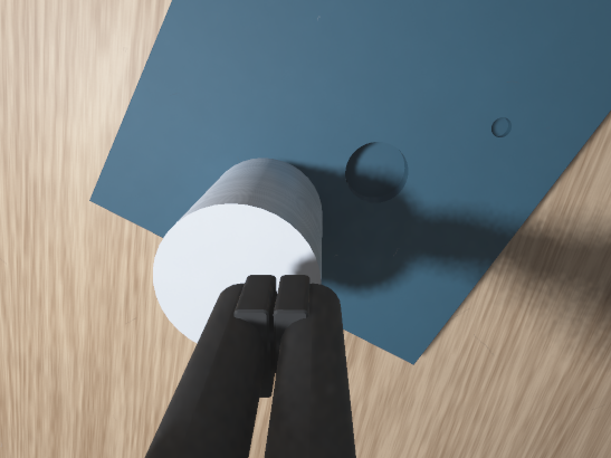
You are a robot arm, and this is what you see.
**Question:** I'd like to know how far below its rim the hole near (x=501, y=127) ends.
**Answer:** 0.004 metres.

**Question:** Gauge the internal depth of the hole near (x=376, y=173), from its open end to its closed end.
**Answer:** 0.009 metres.

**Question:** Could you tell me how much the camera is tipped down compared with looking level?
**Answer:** 69°.

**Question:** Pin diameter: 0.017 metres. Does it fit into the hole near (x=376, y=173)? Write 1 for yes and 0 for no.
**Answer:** 1

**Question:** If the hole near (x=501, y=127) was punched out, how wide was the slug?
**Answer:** 0.009 metres.

